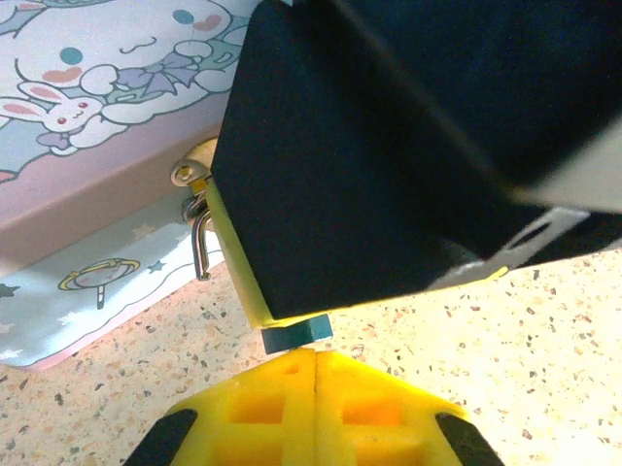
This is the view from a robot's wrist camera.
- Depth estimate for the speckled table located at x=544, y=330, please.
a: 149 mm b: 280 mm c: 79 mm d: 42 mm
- a
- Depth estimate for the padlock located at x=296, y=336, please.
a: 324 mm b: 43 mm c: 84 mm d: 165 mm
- c
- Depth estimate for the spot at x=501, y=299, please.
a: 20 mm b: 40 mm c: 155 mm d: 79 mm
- c
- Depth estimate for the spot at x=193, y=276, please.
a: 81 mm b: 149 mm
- b
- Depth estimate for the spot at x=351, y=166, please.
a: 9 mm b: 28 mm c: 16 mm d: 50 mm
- d
